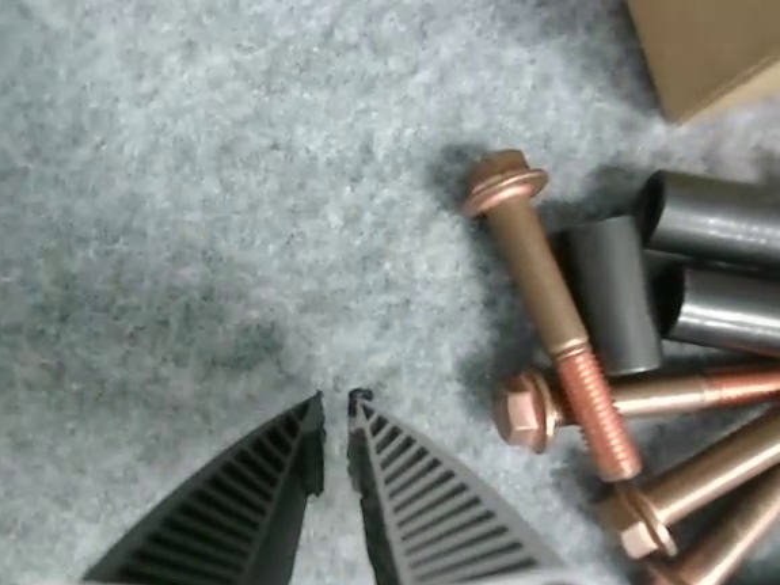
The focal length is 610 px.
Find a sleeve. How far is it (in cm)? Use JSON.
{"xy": [611, 292], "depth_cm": 13.5}
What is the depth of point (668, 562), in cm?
14.1
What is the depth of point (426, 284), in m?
0.152
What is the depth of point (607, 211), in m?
0.149
